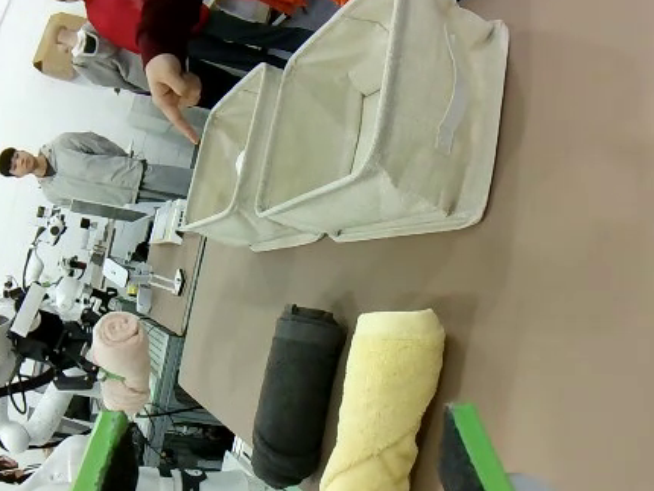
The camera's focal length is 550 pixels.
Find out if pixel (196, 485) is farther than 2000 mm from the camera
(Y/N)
N

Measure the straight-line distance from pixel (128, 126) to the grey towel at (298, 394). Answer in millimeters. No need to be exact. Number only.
4179

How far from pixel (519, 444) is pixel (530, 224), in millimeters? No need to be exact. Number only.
178

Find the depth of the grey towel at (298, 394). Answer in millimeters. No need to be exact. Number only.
586

